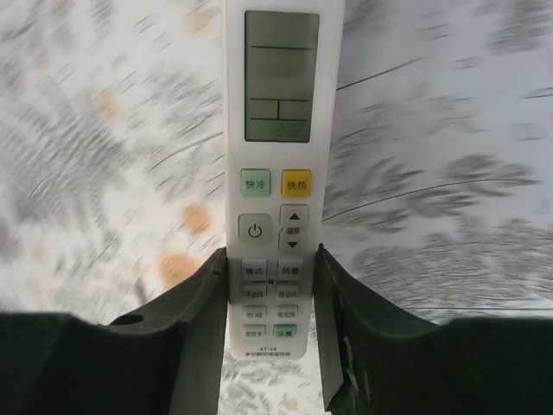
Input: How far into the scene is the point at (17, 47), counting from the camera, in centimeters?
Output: 19.1 cm.
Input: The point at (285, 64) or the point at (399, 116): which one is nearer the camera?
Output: The point at (285, 64).
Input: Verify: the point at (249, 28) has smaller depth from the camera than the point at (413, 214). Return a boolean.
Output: True
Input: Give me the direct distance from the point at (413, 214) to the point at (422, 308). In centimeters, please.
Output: 5.6 cm.
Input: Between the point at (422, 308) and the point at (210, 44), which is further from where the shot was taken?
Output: The point at (422, 308).
